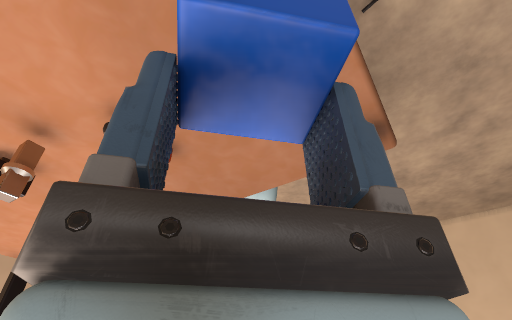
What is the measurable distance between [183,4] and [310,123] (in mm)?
69

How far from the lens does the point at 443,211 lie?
2.591 m

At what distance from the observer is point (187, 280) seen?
56 millimetres

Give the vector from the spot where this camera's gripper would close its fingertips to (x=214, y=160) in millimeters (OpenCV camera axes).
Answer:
(-81, 26, 464)

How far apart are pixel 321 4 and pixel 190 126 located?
71 mm

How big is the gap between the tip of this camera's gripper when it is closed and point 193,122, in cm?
2.6

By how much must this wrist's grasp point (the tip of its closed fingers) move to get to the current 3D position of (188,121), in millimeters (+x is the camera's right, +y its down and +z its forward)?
(-26, 8, 0)

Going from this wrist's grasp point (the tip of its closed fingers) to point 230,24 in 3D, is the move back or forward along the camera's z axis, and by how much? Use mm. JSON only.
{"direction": "back", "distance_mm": 35}

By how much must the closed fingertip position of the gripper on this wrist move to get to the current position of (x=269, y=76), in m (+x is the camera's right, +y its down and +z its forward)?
(0.008, -0.006, -0.019)

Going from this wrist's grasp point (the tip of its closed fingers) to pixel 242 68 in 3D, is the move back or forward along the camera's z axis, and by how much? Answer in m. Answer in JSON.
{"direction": "back", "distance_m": 0.022}

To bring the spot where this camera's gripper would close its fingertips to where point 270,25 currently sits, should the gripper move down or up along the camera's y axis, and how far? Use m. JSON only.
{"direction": "up", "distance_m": 0.018}

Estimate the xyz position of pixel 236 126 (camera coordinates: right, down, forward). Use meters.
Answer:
(-0.009, -0.015, 0.132)

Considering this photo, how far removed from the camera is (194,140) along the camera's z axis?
1.782 feet

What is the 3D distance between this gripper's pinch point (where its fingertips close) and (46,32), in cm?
38.4

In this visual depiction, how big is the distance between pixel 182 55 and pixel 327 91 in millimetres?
56

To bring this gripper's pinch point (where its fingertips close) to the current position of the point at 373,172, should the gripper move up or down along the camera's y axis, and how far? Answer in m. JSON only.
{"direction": "down", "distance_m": 0.029}

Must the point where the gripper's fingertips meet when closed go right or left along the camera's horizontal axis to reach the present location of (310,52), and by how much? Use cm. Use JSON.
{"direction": "right", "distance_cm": 2.2}

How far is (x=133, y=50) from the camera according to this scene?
0.394 m

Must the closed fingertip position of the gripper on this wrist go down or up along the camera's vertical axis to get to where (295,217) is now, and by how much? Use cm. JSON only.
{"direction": "down", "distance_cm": 3.9}

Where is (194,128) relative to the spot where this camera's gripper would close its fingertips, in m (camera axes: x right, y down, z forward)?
(-0.025, 0.011, 0.004)
